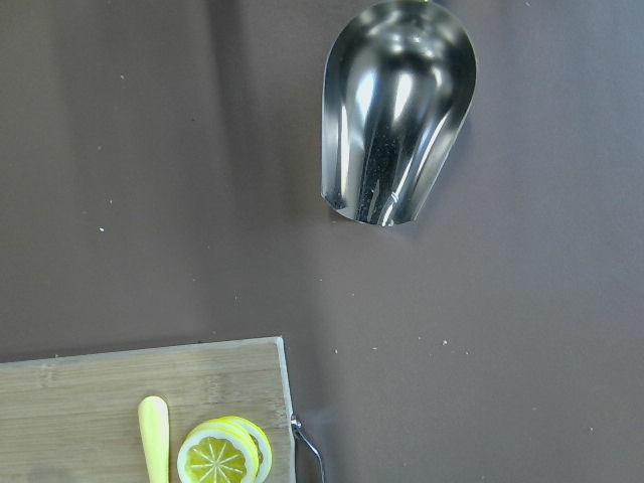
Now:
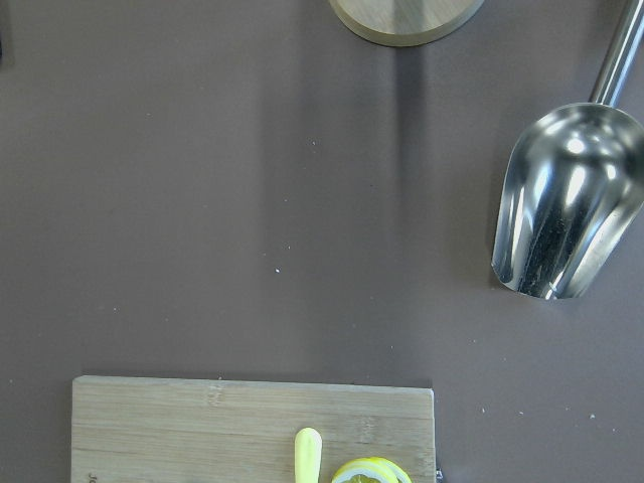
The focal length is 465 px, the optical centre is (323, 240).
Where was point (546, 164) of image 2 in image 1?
[371, 73]
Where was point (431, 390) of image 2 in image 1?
[280, 338]
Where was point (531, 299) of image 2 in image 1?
[373, 228]
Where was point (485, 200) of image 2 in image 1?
[318, 124]
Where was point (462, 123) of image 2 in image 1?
[285, 37]
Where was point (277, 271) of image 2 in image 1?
[101, 230]
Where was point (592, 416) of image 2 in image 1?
[445, 342]
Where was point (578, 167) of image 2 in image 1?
[403, 74]
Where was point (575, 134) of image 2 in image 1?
[397, 37]
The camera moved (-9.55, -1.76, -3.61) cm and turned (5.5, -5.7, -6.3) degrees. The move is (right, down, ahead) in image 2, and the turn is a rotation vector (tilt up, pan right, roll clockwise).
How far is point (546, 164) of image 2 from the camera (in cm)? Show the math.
In image 1: (371, 73)
Lens distortion: small
Corrected for the turn = (371, 73) rotated by (-5.5, 5.7, 6.3) degrees = (432, 128)
Disparity in x = 432 − 546 = -114 px
Pixels from centre = 432 − 323 = 109 px
Depth = (focal length × move right − pixels from centre × move ahead) / disparity = (465 × (-9.55) − 109 × (-3.61)) / (-114) = (-4440.75 − (-393.49)) / (-114) = -4047.26 / (-114) = 35.5 cm
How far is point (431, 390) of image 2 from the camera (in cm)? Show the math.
In image 1: (280, 338)
Lens distortion: small
Corrected for the turn = (280, 338) rotated by (-5.5, 5.7, 6.3) degrees = (313, 382)
Disparity in x = 313 − 431 = -118 px
Pixels from centre = 313 − 323 = -10 px
Depth = (focal length × move right − pixels from centre × move ahead) / disparity = (465 × (-9.55) − (-10) × (-3.61)) / (-118) = (-4440.75 − 36.1) / (-118) = -4476.85 / (-118) = 37.9 cm
